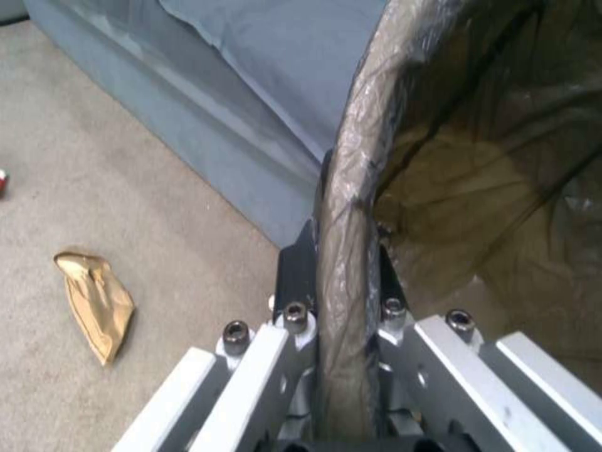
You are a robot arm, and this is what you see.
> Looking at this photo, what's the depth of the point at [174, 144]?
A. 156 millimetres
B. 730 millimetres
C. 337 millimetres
B. 730 millimetres
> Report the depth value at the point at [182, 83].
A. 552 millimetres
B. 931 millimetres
A. 552 millimetres
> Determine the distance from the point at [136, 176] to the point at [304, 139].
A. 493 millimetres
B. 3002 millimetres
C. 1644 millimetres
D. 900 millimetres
A. 493 millimetres
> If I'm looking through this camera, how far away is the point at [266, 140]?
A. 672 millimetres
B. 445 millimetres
B. 445 millimetres
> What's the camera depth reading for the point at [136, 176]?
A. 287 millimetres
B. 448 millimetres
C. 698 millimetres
C. 698 millimetres
